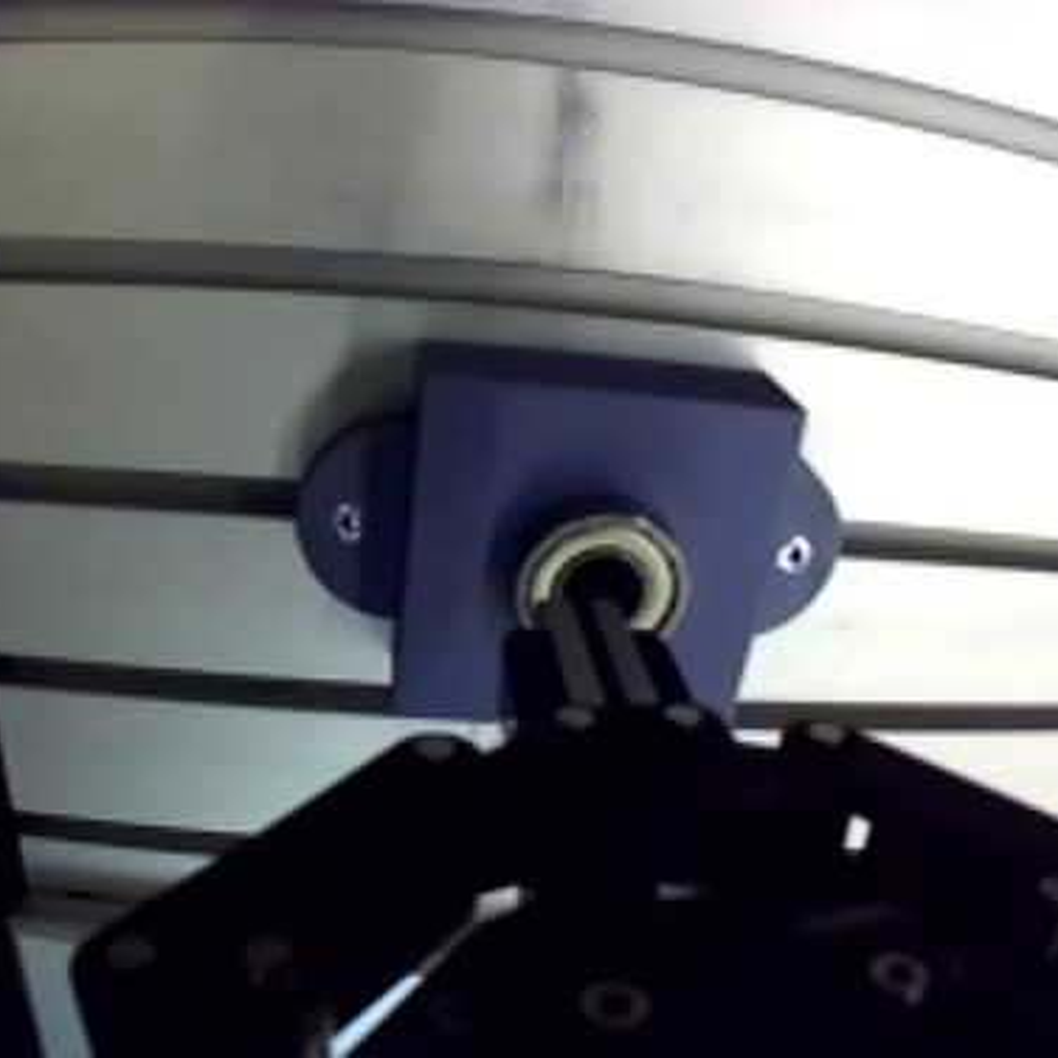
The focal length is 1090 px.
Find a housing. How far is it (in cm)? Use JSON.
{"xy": [609, 437], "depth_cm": 20.1}
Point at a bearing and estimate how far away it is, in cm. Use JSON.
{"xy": [609, 541], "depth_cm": 20.1}
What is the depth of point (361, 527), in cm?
22.4
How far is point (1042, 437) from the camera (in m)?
0.224
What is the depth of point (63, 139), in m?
0.198
